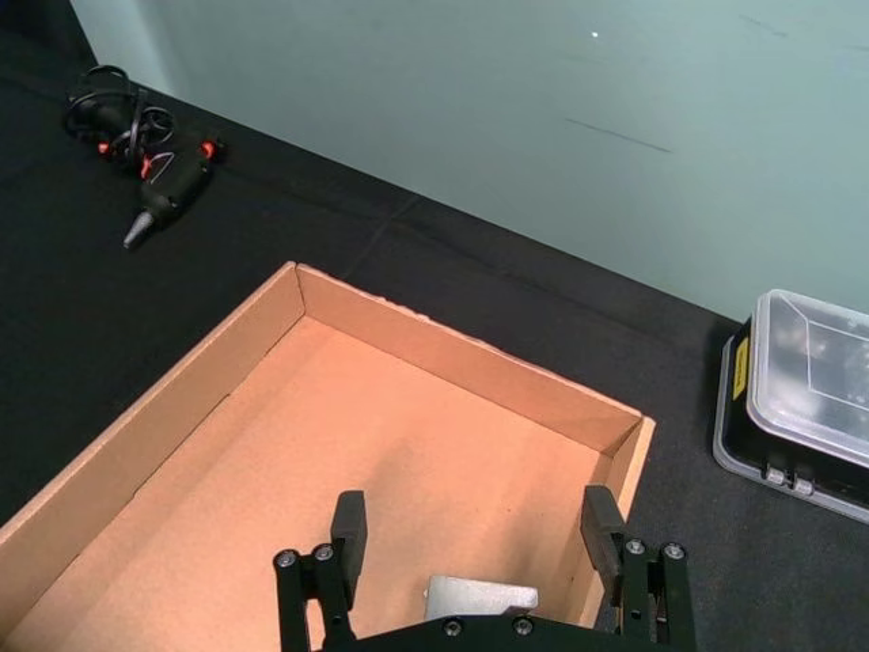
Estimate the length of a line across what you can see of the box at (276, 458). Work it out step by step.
True span: about 23.2 cm
Edges: (76, 458), (644, 458)
Span in pixels = 644 - 76 = 568 px
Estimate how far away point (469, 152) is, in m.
0.693
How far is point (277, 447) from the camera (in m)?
0.261
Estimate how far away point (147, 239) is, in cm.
35.3
